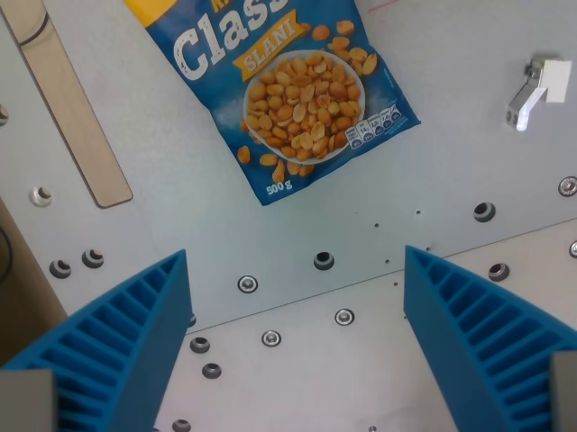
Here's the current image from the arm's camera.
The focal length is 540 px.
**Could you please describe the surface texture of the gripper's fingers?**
The gripper's fingers have a ribbed surface with rows of parallel ridges.

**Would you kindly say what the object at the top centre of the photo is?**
It is a packet of salted peanuts.

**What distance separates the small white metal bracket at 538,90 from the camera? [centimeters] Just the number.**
39.3

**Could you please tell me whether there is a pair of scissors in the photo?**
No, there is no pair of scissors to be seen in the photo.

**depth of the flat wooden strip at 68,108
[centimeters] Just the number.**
41.3

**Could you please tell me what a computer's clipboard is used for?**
A clipboard temporarily holds copied or cut data so that it can be pasted elsewhere.

